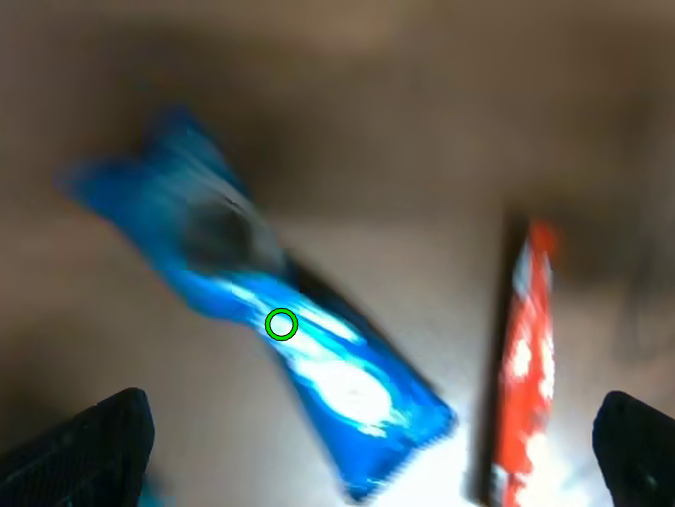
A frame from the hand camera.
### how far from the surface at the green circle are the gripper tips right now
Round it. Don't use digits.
nine centimetres

